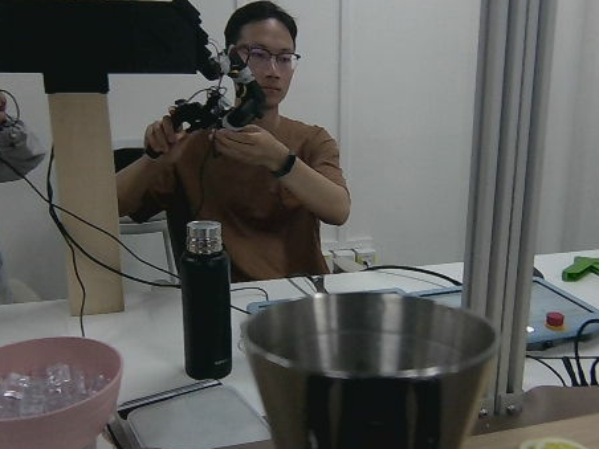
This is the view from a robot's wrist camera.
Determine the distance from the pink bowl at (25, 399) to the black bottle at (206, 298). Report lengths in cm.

Approximately 25.4 cm

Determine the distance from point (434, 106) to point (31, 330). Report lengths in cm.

Approximately 191.7 cm

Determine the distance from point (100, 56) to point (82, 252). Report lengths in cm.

Approximately 34.3 cm

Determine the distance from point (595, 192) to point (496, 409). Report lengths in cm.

Approximately 225.2 cm

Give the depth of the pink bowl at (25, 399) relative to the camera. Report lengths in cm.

Approximately 71.2 cm

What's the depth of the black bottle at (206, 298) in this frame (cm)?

Approximately 85.9 cm

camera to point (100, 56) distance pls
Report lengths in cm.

Approximately 102.4 cm

